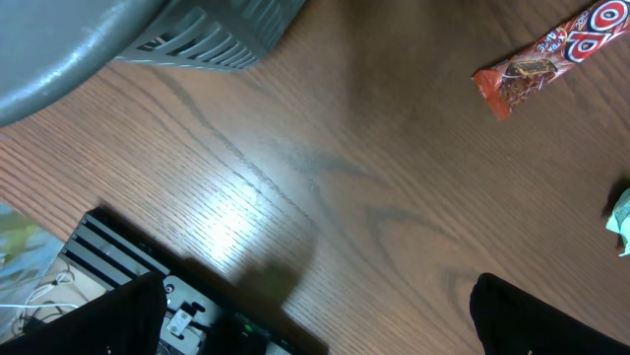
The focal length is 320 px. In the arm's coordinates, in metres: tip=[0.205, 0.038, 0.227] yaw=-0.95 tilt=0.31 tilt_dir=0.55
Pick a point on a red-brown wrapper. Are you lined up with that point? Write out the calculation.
Red-brown wrapper: at (508, 82)
Going straight down, the gripper lands at: (312, 177)
Gap right in the image ≈ 0.187 m
Gap up in the image ≈ 0.097 m
Image right, in the arm's axes = (cos(yaw), sin(yaw)) = (cos(-0.95), sin(-0.95)) = (0.582, -0.813)
Image up, in the arm's axes = (-sin(yaw), cos(yaw)) = (0.813, 0.582)
Move = gap right × image right + gap up × image up = 0.187 × (0.582, -0.813) + 0.097 × (0.813, 0.582) = (0.188, -0.096) m
Target = tip + move = (0.205, 0.038) + (0.188, -0.096) = (0.393, -0.058) m
Length of the move = √(0.188² + (-0.096)²) = 0.211 m
Lined up (within 0.02 m)? 0.211 ≥ 0.02, so no
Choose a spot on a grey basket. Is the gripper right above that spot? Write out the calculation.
Grey basket: at (211, 35)
Going straight down, the gripper lands at: (312, 177)
Gap right in the image ≈ -0.046 m
Gap up in the image ≈ 0.090 m
Image right, in the arm's axes = (cos(yaw), sin(yaw)) = (cos(-0.95), sin(-0.95)) = (0.582, -0.813)
Image up, in the arm's axes = (-sin(yaw), cos(yaw)) = (0.813, 0.582)
Move = gap right × image right + gap up × image up = -0.046 × (0.582, -0.813) + 0.090 × (0.813, 0.582) = (0.046, 0.090) m
Target = tip + move = (0.205, 0.038) + (0.046, 0.090) = (0.251, 0.128) m
Length of the move = √(0.046² + 0.090²) = 0.101 m
Lined up (within 0.02 m)? 0.101 ≥ 0.02, so no
